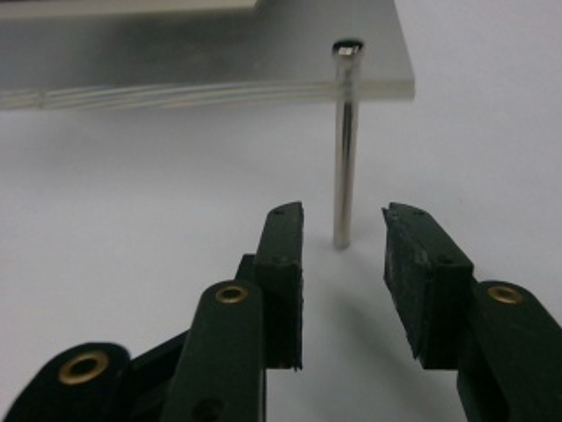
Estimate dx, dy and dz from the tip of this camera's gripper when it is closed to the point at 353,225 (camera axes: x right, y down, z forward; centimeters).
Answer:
(1.0, -0.1, 3.1)

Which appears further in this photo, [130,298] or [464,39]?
[464,39]

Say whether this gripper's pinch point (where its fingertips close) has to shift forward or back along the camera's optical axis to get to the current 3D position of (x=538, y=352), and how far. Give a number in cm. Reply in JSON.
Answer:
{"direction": "back", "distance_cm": 5.8}

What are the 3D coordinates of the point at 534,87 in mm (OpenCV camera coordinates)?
(120, -59, 170)

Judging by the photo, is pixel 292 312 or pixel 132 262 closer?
pixel 292 312

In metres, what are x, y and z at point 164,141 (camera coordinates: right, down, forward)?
(-0.055, -0.033, 0.188)

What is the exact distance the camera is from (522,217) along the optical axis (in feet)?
0.43

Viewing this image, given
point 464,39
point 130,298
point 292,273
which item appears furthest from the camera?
point 464,39

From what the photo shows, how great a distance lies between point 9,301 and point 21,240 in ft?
0.09

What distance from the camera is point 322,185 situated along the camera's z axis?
0.514 feet

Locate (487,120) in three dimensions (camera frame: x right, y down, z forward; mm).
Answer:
(92, -40, 163)

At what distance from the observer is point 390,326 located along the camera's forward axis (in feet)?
0.39

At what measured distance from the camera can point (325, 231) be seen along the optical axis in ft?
0.47

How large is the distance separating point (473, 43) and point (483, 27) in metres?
0.02

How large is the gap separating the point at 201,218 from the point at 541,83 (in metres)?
0.17

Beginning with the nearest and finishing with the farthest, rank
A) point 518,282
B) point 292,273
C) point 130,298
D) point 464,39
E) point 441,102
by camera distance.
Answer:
point 292,273 → point 518,282 → point 130,298 → point 441,102 → point 464,39

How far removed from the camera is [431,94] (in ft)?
0.59

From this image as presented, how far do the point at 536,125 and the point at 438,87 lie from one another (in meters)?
0.05

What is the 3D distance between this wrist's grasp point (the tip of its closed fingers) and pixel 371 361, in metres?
0.04

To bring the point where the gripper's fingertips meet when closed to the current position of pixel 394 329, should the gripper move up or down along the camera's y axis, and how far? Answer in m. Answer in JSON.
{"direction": "down", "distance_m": 0.031}

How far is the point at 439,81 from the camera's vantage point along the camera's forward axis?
183mm

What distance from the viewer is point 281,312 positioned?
7.4 centimetres

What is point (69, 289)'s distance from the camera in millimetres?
147

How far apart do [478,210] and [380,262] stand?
0.04m

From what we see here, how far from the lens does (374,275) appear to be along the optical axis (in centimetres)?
13.0

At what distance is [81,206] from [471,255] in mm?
158

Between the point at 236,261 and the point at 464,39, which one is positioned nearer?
the point at 236,261
